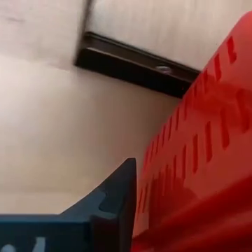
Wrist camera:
- Depth estimate for point (230, 157), please. Use cm.
- 6 centimeters.
- Would point (59, 129) be farther from the viewpoint than point (197, 200)? (Y/N)
- Y.
- the depth at point (169, 110)? Use cm.
- 14 centimeters.
- Q: distance between point (197, 200) and point (59, 129)? Use cm.
- 8 centimeters.
- Camera distance of point (173, 36)? Use cm.
- 13 centimeters.
- Could you estimate how far point (51, 187) is from the camera? Use cm.
- 12 centimeters.
